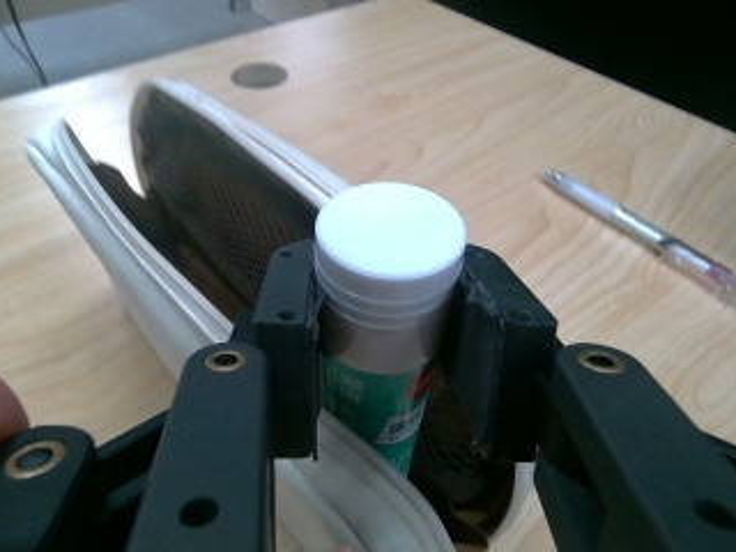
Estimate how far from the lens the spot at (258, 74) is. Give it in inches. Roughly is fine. 17 inches
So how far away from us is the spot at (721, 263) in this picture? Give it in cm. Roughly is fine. 31 centimetres
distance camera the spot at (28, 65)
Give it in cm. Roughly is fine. 131 centimetres
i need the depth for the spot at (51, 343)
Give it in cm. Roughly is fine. 23 centimetres
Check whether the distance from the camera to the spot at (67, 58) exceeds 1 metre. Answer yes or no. yes
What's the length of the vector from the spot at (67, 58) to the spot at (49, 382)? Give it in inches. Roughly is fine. 68 inches
